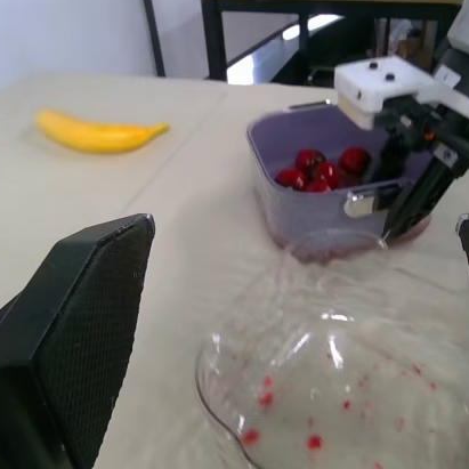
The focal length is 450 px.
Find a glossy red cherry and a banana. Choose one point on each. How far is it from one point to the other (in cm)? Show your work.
Glossy red cherry: at (293, 178), depth: about 41.5 cm
Banana: at (88, 137), depth: about 53.6 cm
Gap across the image: about 24.3 cm
Depth gap = 53.6 - 41.5 = 12.1 cm
Straight-line distance = sqrt(gap across the image^2 + depth gap^2) = sqrt(24.3^2 + 12.1^2) = 27.1 cm
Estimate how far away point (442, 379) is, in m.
0.285
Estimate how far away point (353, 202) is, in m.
0.328
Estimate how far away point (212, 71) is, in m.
1.291
